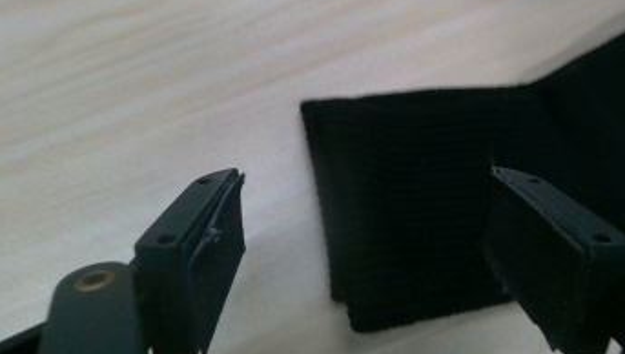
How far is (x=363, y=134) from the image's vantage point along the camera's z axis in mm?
142

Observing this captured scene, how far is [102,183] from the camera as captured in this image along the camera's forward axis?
0.136 meters

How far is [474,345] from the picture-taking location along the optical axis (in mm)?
131

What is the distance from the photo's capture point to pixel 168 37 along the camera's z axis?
155mm

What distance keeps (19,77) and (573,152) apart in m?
0.215

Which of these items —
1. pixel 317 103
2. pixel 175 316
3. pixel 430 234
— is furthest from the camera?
pixel 317 103

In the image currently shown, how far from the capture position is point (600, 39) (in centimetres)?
17.6

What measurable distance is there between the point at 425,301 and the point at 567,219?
69 mm

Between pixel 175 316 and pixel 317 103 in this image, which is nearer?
pixel 175 316

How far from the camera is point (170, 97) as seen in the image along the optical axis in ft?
0.485

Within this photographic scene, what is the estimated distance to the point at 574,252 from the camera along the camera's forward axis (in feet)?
0.218

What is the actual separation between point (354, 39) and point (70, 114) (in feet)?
0.367

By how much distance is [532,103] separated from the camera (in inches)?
6.32

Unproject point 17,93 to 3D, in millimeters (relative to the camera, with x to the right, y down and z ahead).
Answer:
(-106, -30, 143)

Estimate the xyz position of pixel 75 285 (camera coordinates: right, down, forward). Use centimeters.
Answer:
(-3.9, 1.8, 6.6)

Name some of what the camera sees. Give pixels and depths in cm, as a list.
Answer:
- folded cuff (423,216): 12.9 cm

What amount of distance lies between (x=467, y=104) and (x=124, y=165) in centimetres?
13.0
